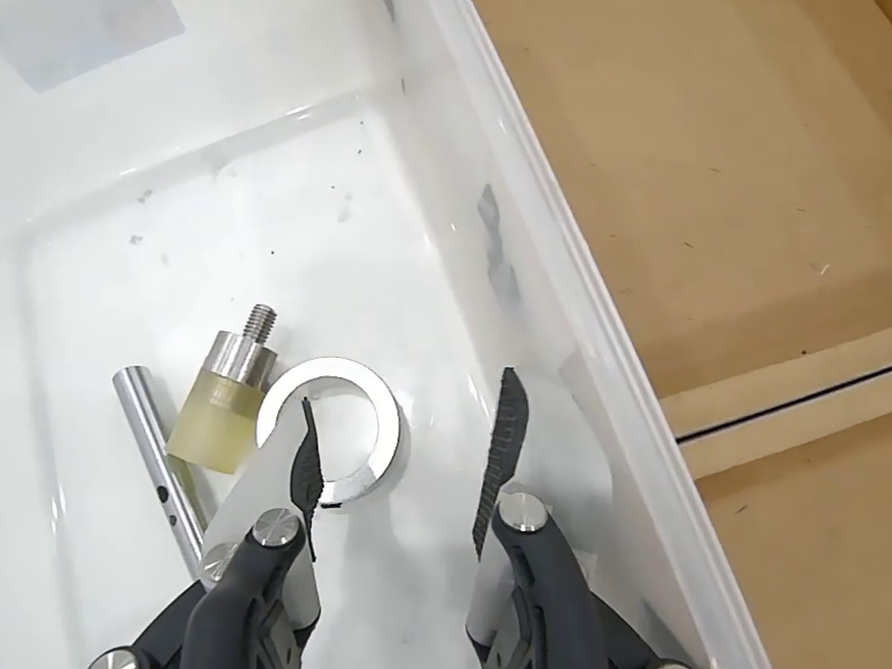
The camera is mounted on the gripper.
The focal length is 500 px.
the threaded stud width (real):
0.9 inches
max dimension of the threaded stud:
2.4 inches
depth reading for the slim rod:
7.2 inches
